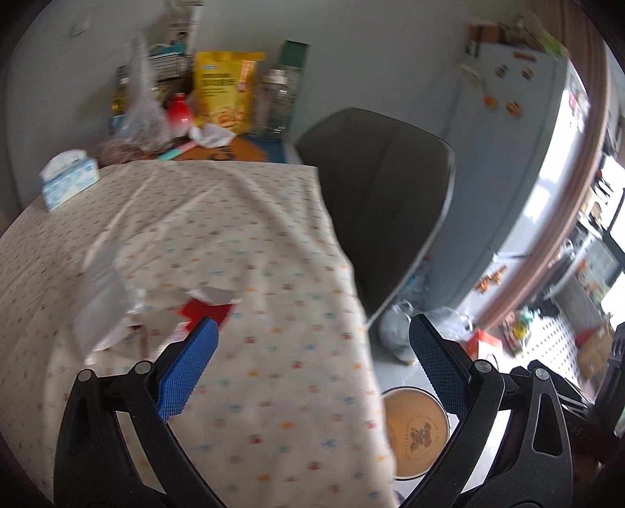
> Out of the spot at pixel (x=451, y=136) and the spot at pixel (x=323, y=158), which is closer in?
It looks like the spot at pixel (x=323, y=158) is nearer.
> Guess how far the spot at pixel (x=349, y=172) is from the lens. Measure in millimetres.
Its depth is about 667 millimetres.
> Kindly provide the distance between the spot at pixel (x=406, y=208) and the spot at pixel (x=323, y=158). Measure in millimetres.
Around 283 millimetres.
> distance from camera to the spot at pixel (x=498, y=141)? Measure in millimetres.
Roughly 641 millimetres from the viewpoint.
> In this picture, how far from the camera is the spot at pixel (x=163, y=112)? Measure in millimetres.
487 millimetres.
> distance camera the spot at pixel (x=133, y=254)
Measure in millimetres.
About 233 millimetres.
> What is the distance between the camera and the spot at pixel (x=406, y=208)? Measure in millimetres.
563 millimetres.
